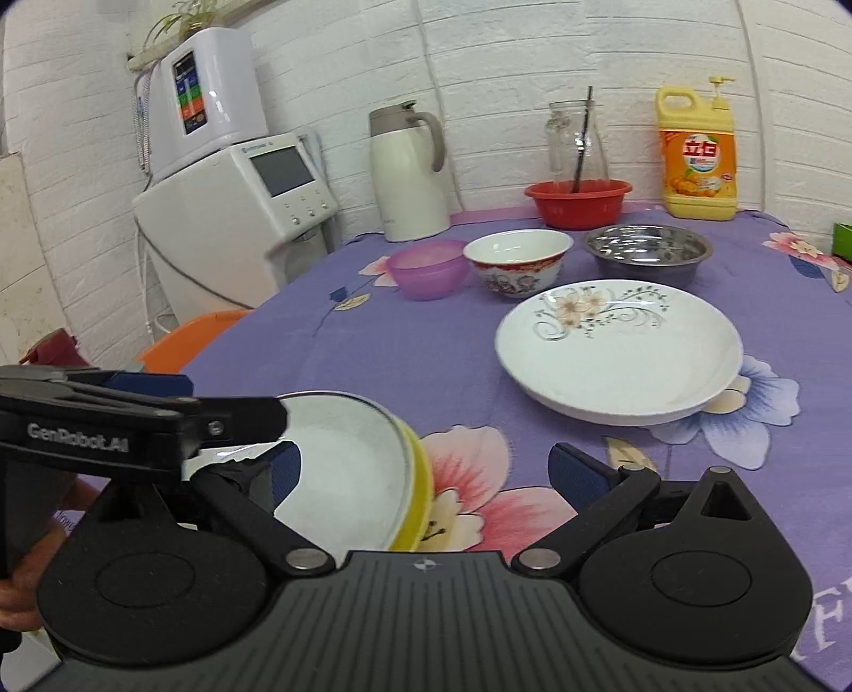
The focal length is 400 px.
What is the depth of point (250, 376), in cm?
37.0
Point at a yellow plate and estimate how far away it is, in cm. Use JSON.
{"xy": [412, 529], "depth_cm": 16.2}
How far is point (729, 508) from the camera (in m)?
0.067
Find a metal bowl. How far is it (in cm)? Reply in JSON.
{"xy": [649, 253], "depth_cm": 38.2}
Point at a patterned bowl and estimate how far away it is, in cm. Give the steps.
Position in the image: (501, 268)
Edges: (472, 262), (560, 262)
Apparent size = 560 - 472 = 88 px
Physical size ~ 8.5 cm
Depth = focal length * physical size / apparent size = 400 * 8.5 / 88 = 38.6 cm
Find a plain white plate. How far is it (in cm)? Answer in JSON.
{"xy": [350, 501], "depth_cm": 20.1}
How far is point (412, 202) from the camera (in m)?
0.677
